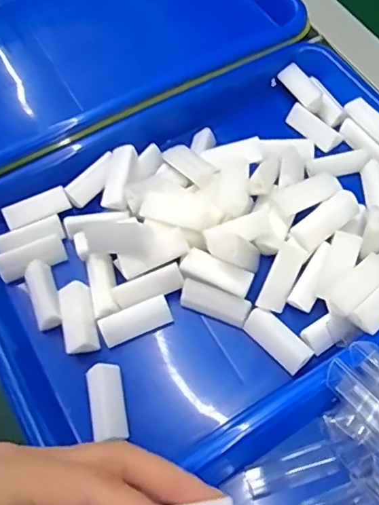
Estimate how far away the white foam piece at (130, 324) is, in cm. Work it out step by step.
Edge pixels: (101, 335), (169, 307)
True size ≈ 4.8 cm
Size in the image = √((169 − 101)² + (335 − 307)²) = 74 px
Focal length ≈ 530 px
Distance from the camera = focal length × true size ÷ size in the image = 530 × 4.8 ÷ 74 = 34.4 cm
